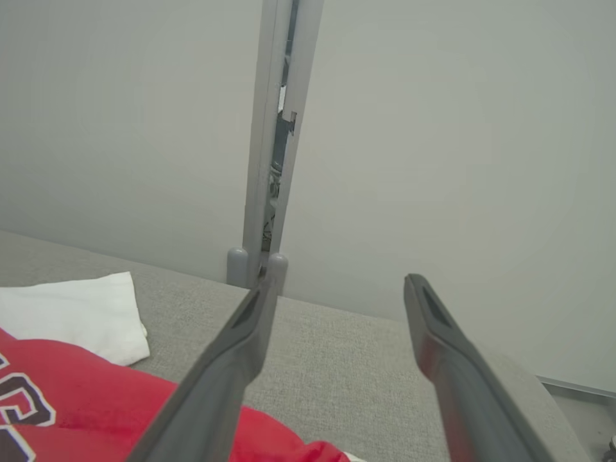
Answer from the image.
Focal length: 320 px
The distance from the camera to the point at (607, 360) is 616 mm.
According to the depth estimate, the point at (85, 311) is 266 mm from the camera.
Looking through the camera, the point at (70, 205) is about 598 mm away.
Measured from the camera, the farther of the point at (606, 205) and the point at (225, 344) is the point at (606, 205).
